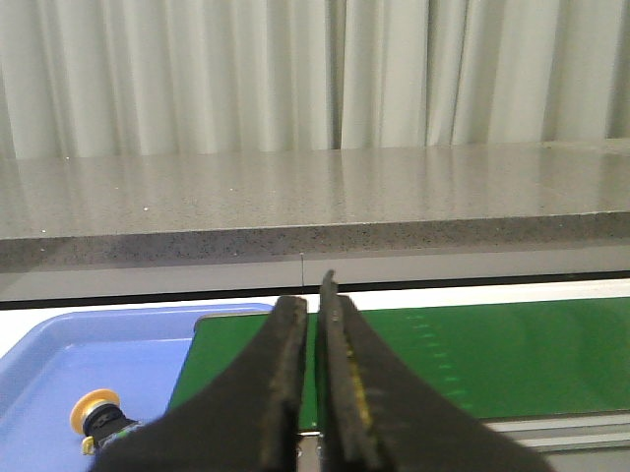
How far from the camera would you say pixel (431, 20) is? [cm] Answer in a sentence.
=> It's 114.2cm away.
How far from the camera would you say the button at (102, 421) is? [cm] Answer in a sentence.
=> It's 36.8cm away.
How far from the camera would you say the blue tray at (89, 353) is? [cm] Answer in a sentence.
=> It's 51.7cm away.
How far from the camera would you say pixel (445, 264) is? [cm] Answer in a sentence.
=> It's 64.0cm away.
How far from the camera would you say pixel (514, 378) is? [cm] Answer in a sentence.
=> It's 34.4cm away.
How far from the camera would you say pixel (21, 124) is? [cm] Answer in a sentence.
=> It's 112.3cm away.
